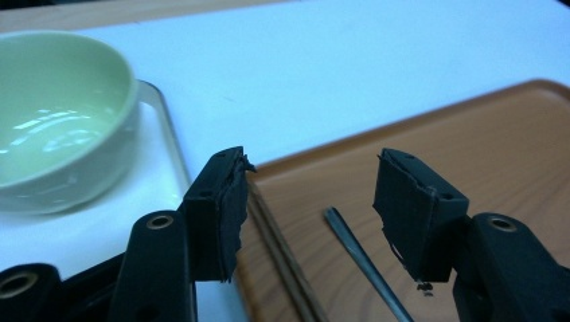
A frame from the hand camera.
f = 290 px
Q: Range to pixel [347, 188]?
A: about 21.5 cm
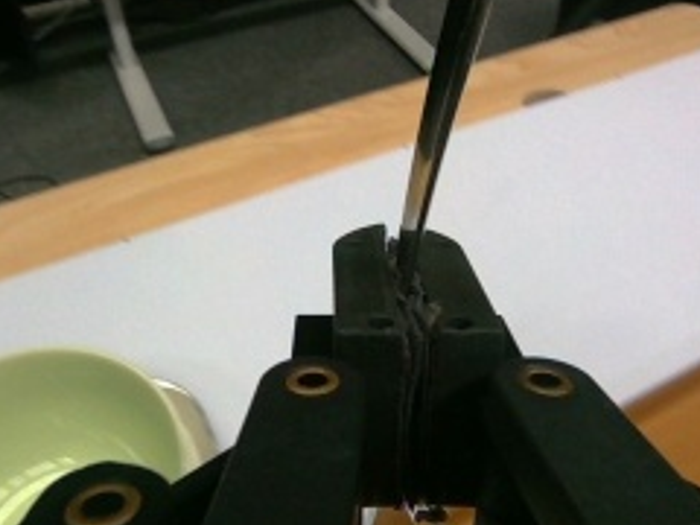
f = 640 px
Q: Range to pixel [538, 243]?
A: about 38.1 cm
